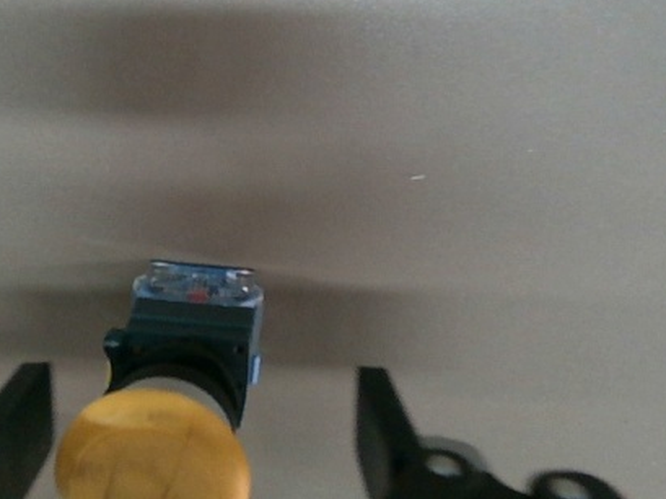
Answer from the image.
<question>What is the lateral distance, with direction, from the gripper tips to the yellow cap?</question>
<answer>Left: 0.8 centimetres.</answer>
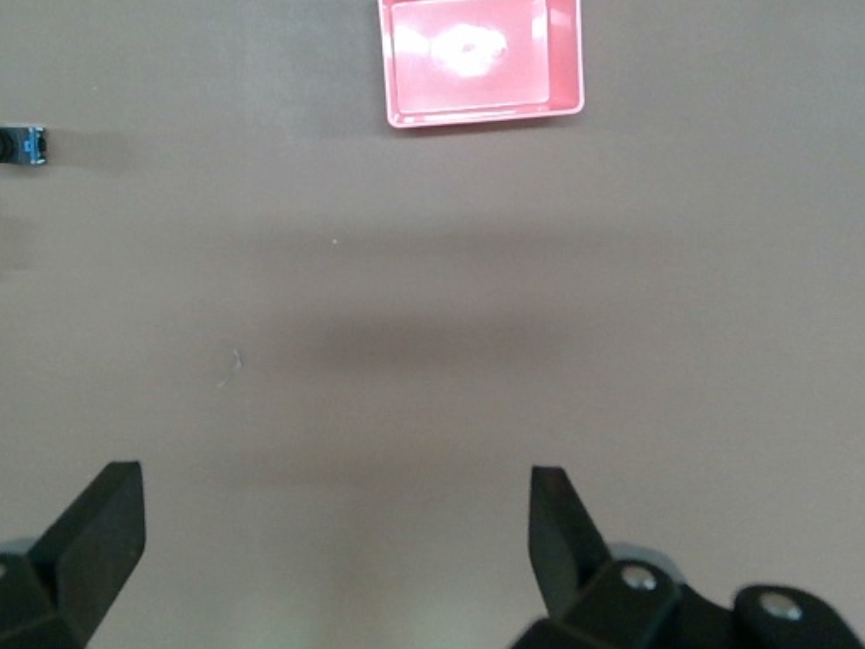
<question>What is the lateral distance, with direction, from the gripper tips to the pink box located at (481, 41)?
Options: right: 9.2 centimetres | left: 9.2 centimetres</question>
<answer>right: 9.2 centimetres</answer>
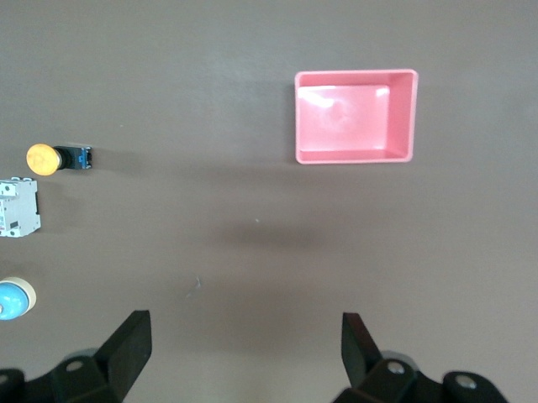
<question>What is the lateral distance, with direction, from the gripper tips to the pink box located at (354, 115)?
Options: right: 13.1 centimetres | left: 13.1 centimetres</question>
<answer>right: 13.1 centimetres</answer>
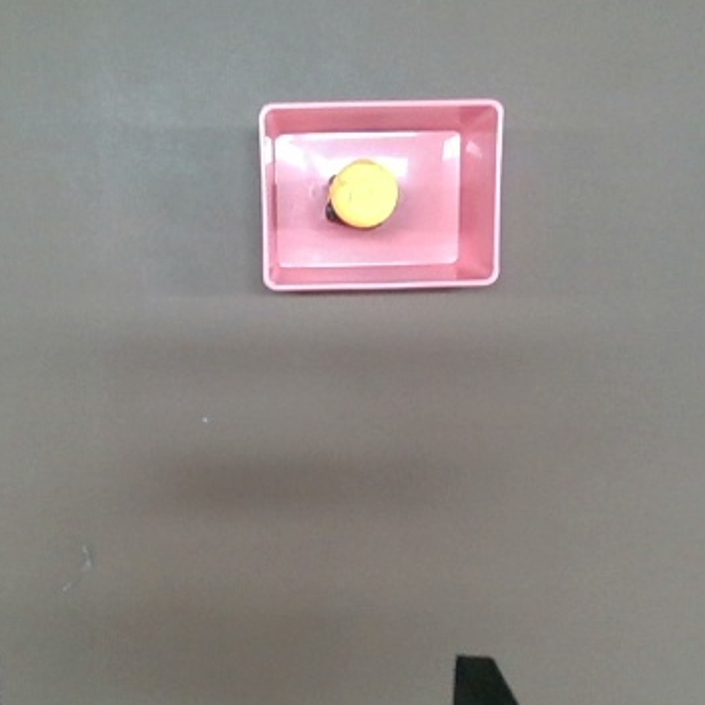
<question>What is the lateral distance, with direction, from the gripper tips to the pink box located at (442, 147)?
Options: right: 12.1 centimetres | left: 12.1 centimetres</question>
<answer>right: 12.1 centimetres</answer>
